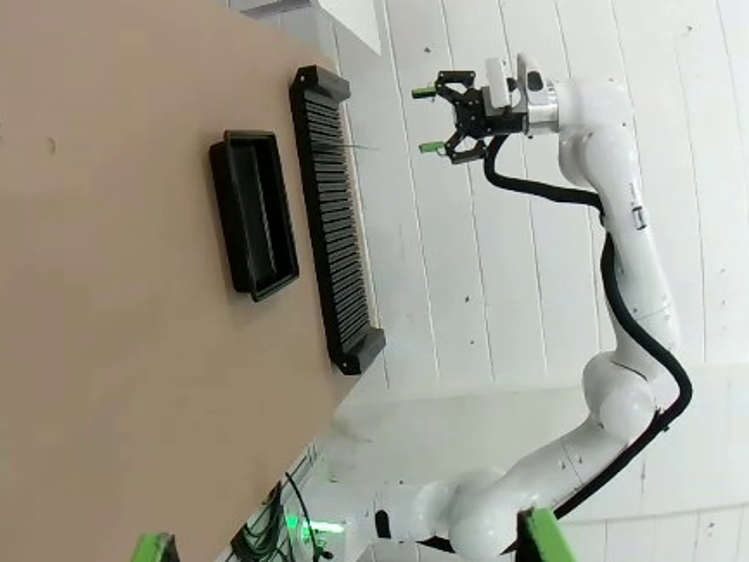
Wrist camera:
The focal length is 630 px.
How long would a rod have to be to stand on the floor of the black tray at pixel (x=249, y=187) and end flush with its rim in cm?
3 centimeters
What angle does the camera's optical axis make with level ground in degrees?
15°
